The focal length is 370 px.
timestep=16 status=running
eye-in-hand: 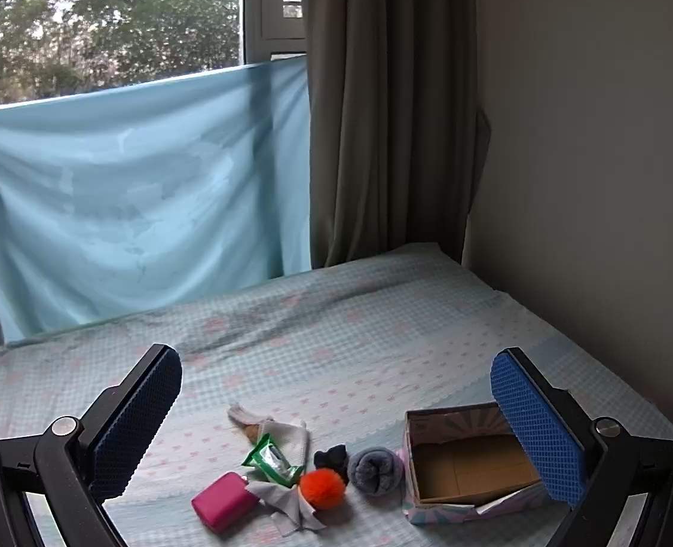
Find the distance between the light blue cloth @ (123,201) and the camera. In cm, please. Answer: 95.9 cm
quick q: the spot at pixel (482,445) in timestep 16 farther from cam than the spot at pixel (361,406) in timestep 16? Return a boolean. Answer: false
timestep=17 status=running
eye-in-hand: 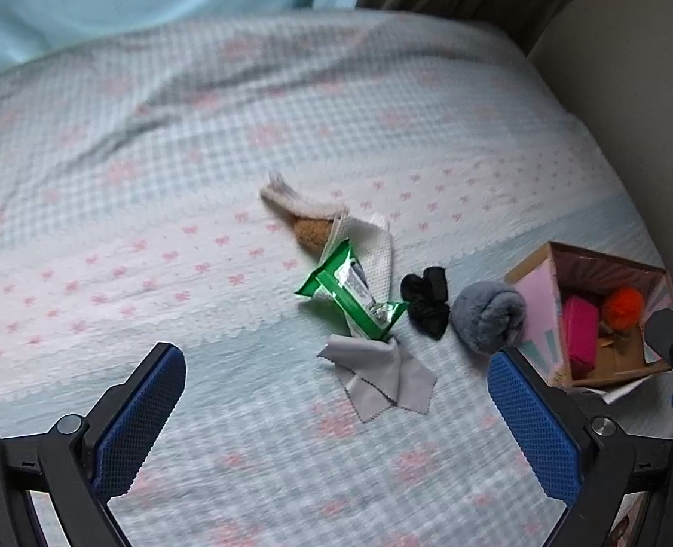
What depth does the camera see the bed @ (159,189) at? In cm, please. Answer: 39.4 cm
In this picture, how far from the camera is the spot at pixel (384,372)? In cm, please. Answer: 36.2 cm
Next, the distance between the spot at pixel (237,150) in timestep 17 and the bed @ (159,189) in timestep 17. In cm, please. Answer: 11.2 cm
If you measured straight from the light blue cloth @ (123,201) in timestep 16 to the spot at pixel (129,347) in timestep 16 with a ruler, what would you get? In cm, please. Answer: 44.2 cm
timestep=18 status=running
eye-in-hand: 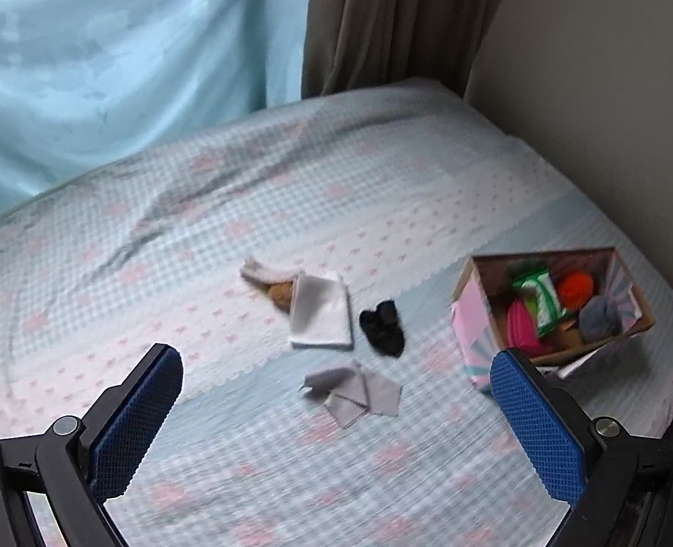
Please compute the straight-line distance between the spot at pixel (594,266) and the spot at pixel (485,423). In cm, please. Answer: 34.9 cm
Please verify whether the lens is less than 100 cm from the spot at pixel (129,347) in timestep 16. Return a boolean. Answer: true
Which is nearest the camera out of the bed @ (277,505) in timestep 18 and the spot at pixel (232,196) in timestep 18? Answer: the bed @ (277,505) in timestep 18
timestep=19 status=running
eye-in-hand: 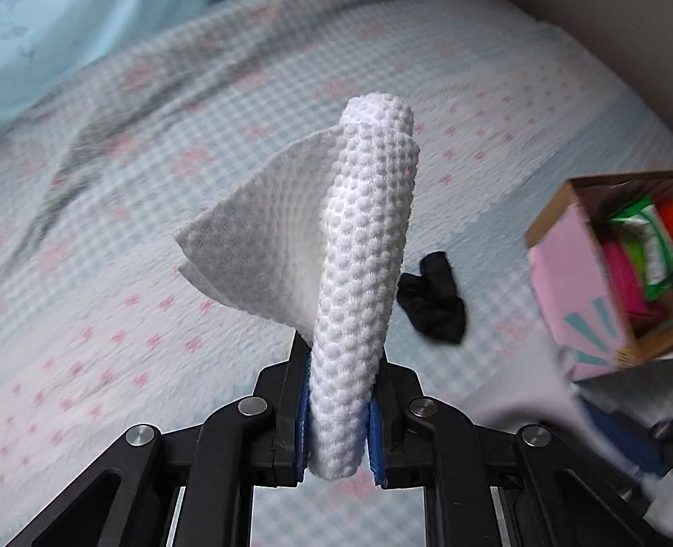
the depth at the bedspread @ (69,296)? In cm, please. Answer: 31.0 cm
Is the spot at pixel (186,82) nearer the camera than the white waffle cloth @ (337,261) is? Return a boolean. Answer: false
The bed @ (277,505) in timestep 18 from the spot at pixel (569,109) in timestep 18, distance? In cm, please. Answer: 110.2 cm
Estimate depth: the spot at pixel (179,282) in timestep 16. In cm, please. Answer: 116.2 cm
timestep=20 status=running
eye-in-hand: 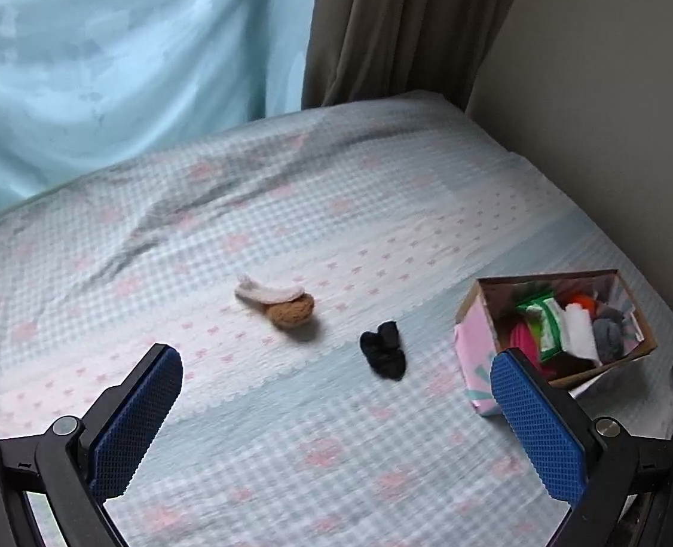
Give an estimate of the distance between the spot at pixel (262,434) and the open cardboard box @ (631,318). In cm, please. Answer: 60.7 cm
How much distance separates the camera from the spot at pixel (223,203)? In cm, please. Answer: 63.5 cm
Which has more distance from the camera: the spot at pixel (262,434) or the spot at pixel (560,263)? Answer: the spot at pixel (560,263)
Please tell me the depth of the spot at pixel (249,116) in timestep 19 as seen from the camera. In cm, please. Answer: 40.1 cm
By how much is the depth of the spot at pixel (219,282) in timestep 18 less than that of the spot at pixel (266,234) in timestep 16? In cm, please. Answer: 67.5 cm
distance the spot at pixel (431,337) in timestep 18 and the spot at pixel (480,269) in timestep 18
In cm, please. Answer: 12.2 cm
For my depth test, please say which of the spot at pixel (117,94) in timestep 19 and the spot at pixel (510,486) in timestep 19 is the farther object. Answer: the spot at pixel (117,94) in timestep 19
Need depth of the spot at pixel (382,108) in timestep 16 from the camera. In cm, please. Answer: 96.7 cm
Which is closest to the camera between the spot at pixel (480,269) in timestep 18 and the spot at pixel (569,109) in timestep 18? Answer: the spot at pixel (480,269) in timestep 18
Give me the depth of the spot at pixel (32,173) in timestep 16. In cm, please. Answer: 77.8 cm
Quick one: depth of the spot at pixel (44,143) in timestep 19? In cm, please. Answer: 36.4 cm
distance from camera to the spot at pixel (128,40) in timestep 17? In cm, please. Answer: 44.8 cm
